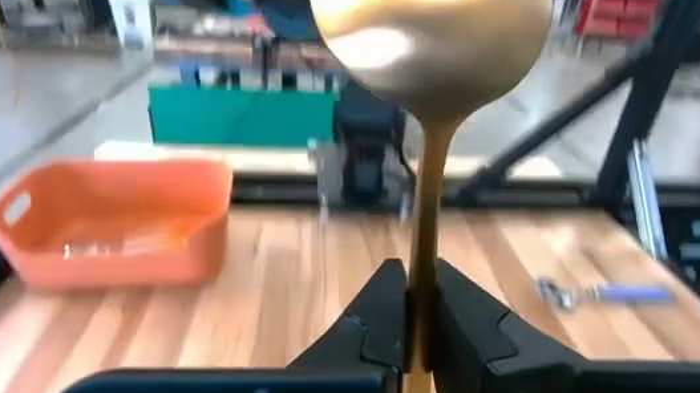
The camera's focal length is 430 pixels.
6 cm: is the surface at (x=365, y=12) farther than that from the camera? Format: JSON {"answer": true}
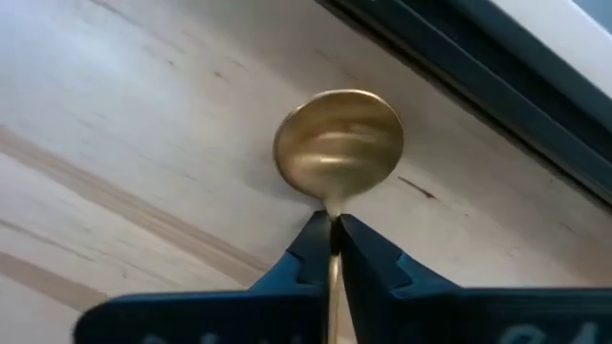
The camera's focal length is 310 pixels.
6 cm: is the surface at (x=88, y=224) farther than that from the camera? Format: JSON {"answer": true}
